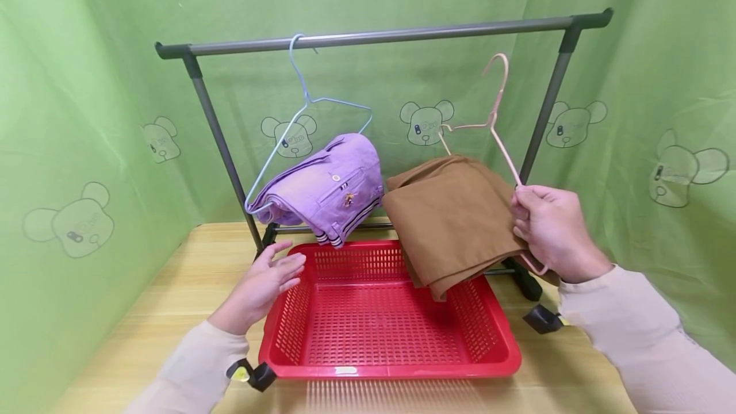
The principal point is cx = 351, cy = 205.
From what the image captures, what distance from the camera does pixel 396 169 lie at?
2.381ft

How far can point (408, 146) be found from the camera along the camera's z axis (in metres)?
0.674

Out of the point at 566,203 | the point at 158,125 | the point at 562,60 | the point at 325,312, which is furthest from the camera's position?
the point at 158,125

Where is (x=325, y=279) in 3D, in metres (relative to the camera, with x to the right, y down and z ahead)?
(-0.055, 0.176, 0.592)

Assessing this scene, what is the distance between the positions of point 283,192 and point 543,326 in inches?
15.18

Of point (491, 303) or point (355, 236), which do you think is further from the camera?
point (355, 236)

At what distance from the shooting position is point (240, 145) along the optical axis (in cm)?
65.2

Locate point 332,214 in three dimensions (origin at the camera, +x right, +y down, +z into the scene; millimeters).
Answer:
(-32, 16, 480)

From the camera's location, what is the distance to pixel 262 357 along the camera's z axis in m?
0.372

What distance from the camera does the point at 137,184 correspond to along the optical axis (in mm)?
524

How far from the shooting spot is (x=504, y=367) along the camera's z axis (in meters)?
0.346

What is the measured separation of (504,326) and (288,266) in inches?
12.40

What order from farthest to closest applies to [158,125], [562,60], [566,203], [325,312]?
[158,125] → [325,312] → [562,60] → [566,203]

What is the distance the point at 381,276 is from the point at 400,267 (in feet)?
0.150

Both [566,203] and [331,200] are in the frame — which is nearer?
[566,203]

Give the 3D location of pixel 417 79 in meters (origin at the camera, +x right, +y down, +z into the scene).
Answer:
(0.142, -0.298, 0.591)

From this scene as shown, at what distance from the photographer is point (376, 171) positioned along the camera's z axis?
584 millimetres

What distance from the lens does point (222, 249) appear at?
2.425ft

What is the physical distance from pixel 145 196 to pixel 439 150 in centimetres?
65.8

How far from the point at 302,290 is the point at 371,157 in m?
0.326

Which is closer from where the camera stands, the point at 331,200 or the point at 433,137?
the point at 331,200

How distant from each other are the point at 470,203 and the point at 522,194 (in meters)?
0.109

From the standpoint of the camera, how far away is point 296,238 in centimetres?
72.3
